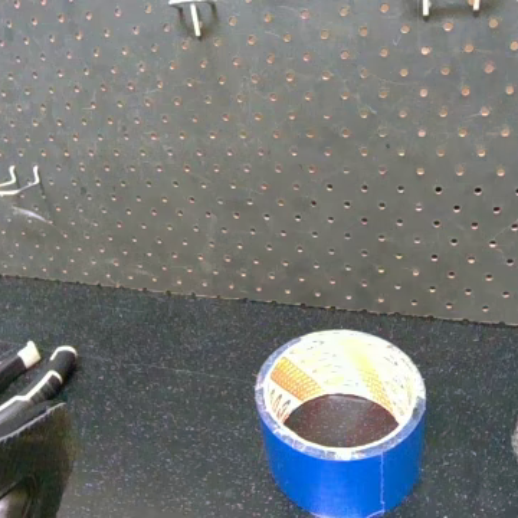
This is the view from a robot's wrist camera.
For the gripper to distance itself from the tape roll seen at x=353, y=481, does it need to move left or right? Format: JSON Answer: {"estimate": "left"}
If we want the gripper closer to the pegboard seen at x=481, y=166, do we nudge it right or left? Format: JSON Answer: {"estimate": "right"}
To be placed on the tape roll seen at x=353, y=481, does the pegboard seen at x=481, y=166 have to go down or up in the frame? Format: JSON Answer: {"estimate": "down"}
Will the fingertips stop short of the tape roll seen at x=353, y=481 if the gripper is pushed forward 46mm? Format: JSON Answer: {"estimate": true}
Advancing 600mm: do the gripper fingertips pass the pegboard seen at x=481, y=166? Format: JSON Answer: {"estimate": true}
